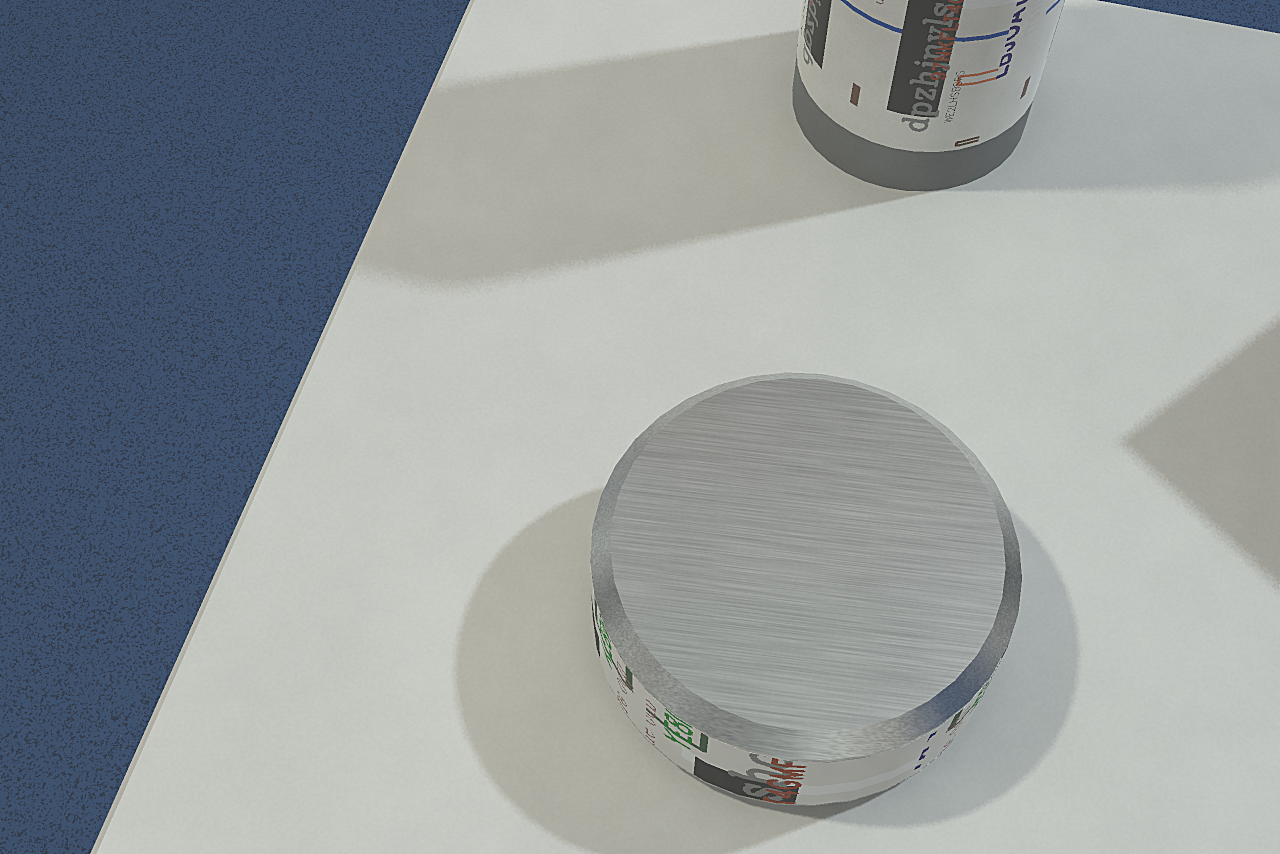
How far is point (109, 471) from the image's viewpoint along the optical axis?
4.377 ft

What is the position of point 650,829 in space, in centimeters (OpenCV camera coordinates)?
(0.2, 8.0, 31.2)

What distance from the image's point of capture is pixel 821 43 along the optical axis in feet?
1.235

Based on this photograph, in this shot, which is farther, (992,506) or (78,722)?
(78,722)

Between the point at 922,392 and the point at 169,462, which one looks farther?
the point at 169,462

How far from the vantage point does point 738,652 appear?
29.4 centimetres

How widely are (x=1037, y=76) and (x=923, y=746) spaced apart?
174 millimetres

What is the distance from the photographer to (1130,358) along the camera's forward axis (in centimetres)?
37.1

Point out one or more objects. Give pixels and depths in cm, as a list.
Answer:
- can (801, 587): 30.1 cm

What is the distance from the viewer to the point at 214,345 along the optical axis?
4.598 ft

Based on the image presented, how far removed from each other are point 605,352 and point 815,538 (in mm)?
87

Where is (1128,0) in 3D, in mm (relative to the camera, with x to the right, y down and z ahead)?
(507, -443, 1630)

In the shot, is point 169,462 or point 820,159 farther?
point 169,462

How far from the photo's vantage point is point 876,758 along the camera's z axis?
29.2cm

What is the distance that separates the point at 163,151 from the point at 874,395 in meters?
1.324

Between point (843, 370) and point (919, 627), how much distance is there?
89mm

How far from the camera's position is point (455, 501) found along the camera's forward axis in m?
0.351

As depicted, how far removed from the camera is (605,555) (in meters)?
0.306
